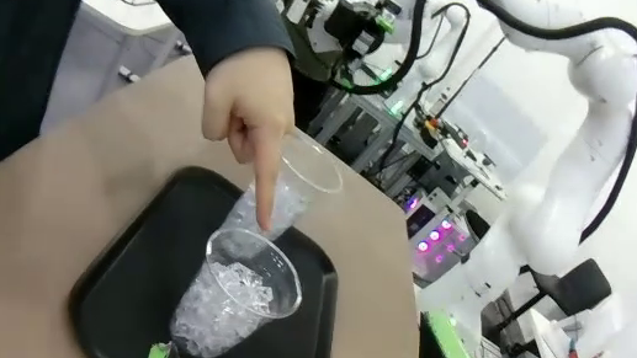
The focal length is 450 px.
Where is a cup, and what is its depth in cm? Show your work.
Location: (256, 273)
Edges: (214, 357), (268, 241)
Apparent size = √((268 − 214)² + (357 − 241)²) = 128 px
True size ≈ 11.8 cm
Depth = focal length × true size / apparent size = 450 × 11.8 / 128 = 41.5 cm
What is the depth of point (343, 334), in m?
0.551
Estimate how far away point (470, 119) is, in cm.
240.6
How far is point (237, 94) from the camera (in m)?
0.365
